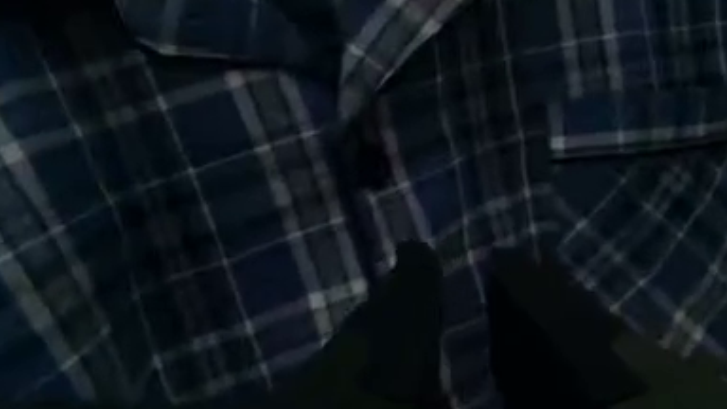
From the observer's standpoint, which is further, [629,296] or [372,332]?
[629,296]

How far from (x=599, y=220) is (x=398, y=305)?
22.0 centimetres

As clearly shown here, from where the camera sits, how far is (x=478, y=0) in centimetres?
25.1

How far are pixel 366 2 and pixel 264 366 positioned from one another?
0.467 ft

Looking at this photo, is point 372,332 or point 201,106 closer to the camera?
point 372,332

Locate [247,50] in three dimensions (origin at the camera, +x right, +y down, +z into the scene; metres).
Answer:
(-0.042, -0.056, 0.221)

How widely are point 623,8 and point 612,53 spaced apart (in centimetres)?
2.0

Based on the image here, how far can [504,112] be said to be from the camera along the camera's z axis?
0.881 feet

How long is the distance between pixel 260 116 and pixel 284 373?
9.8 centimetres

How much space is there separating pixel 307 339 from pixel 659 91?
0.594ft

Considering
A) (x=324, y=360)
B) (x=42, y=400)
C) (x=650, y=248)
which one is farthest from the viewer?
(x=650, y=248)

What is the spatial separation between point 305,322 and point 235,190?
0.188 feet

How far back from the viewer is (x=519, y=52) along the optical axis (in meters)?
0.26

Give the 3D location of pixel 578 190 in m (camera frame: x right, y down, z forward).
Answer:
(0.098, -0.006, 0.274)

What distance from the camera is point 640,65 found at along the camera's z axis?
259 millimetres

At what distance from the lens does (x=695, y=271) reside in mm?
272

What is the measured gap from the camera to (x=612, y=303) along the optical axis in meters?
0.28

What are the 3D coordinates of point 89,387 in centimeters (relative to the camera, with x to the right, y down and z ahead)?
(-8.4, 5.6, 19.7)

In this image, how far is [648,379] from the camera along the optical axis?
6.0cm

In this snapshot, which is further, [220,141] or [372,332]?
[220,141]

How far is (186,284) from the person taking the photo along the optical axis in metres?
0.23

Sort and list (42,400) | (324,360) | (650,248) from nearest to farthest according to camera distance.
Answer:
(324,360), (42,400), (650,248)

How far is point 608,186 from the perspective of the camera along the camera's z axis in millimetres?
268
